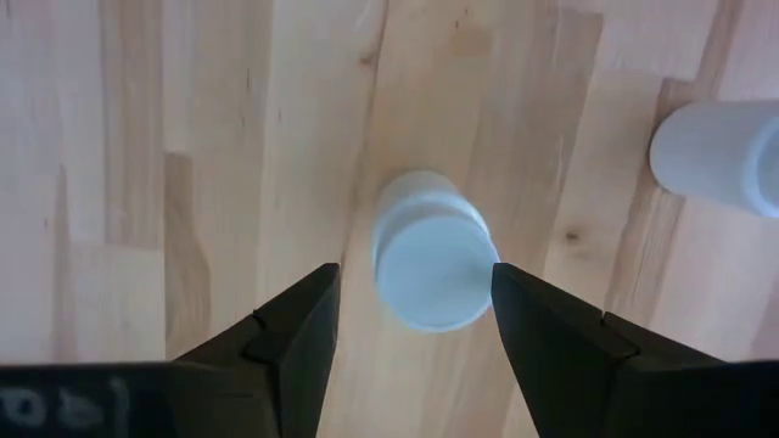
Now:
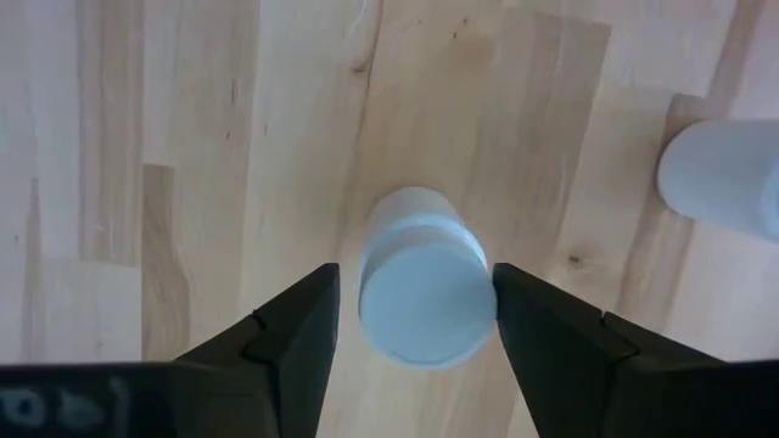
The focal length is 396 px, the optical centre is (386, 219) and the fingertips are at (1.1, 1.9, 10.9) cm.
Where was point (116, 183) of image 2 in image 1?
[138, 170]
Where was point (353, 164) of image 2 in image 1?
[363, 150]
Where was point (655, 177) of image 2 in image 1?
[647, 157]
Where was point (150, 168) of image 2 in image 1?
[170, 157]
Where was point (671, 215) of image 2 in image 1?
[662, 194]
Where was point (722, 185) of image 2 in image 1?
[708, 163]
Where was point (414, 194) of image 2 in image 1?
[420, 177]
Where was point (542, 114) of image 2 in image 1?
[539, 102]
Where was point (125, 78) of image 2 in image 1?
[146, 70]
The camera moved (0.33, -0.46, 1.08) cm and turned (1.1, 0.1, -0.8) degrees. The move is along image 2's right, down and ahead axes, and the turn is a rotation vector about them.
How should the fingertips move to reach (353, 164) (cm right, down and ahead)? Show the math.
Match in image 1: (363, 150)
Lens distortion: small
With the camera's turn undone = (363, 150) rotated by (-1.1, -0.1, 0.8) degrees = (363, 157)
Parallax in x = 363 − 353 = 10 px
Pixels from centre = 363 − 386 = -23 px
Depth = (focal length × move right − pixels from centre × move ahead) ÷ parallax = (396 × 0.33 − (-23) × 1.08) ÷ 10 = (130.68 − (-24.84)) ÷ 10 = 155.52 ÷ 10 = 15.6 cm
Right of the camera = (x − centre x) × depth ÷ focal length = (353 − 386) × 15.6 ÷ 396 = -1.3 cm
Down from the camera = (y − centre y) × depth ÷ focal length = (164 − 219) × 15.6 ÷ 396 = -2.2 cm
Offset = (right, down, depth) − fingertips = (-1.3, -2.2, 15.6) − (1.1, 1.9, 10.9) = (-2.4, -4.1, 4.7) cm
Between the fingers? no
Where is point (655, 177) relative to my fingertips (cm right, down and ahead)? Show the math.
Match in image 1: (647, 157)
Lens distortion: small
With the camera's turn undone = (647, 157) rotated by (-1.1, -0.1, 0.8) degrees = (646, 168)
Parallax in x = 646 − 655 = -9 px, too small to triangulate
Depth by eye ≈ 16.3 cm
Right of the camera = (x − centre x) × depth ÷ focal length = (655 − 386) × 16.3 ÷ 396 = 11.1 cm
Down from the camera = (y − centre y) × depth ÷ focal length = (177 − 219) × 16.3 ÷ 396 = -1.7 cm
Offset = (right, down, depth) − fingertips = (11.1, -1.7, 16.3) − (1.1, 1.9, 10.9) = (10.0, -3.6, 5.4) cm
Between the fingers? no
